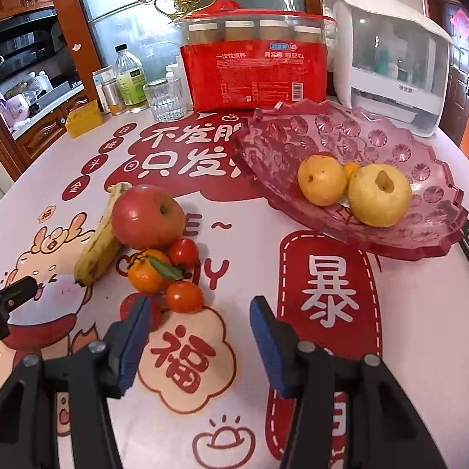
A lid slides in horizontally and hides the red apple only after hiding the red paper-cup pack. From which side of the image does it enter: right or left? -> right
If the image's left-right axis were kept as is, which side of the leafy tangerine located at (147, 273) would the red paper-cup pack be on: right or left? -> right
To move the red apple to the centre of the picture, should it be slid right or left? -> right
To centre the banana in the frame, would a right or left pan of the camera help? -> left
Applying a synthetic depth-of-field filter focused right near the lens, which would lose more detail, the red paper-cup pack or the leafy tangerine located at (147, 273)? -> the red paper-cup pack
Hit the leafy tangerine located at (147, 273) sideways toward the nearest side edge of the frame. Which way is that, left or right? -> left
